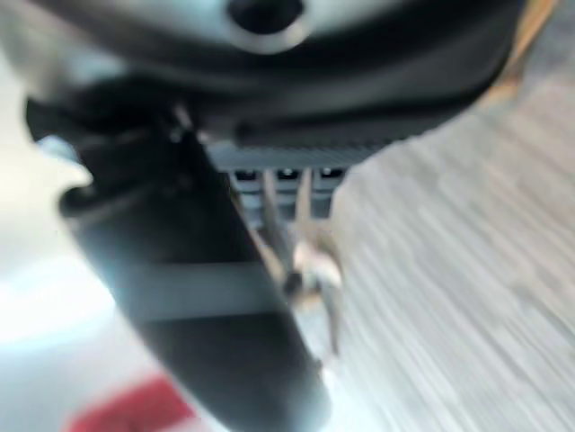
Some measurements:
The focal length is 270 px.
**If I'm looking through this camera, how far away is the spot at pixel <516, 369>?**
about 72.4 cm

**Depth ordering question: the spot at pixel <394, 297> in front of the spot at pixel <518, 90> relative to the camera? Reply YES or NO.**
NO

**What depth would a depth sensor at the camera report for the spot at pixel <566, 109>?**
about 52.7 cm

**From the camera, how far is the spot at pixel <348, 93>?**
about 6.1 cm

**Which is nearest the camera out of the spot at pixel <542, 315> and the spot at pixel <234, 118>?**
the spot at pixel <234, 118>

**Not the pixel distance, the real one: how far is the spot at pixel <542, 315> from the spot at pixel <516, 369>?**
about 18.3 cm

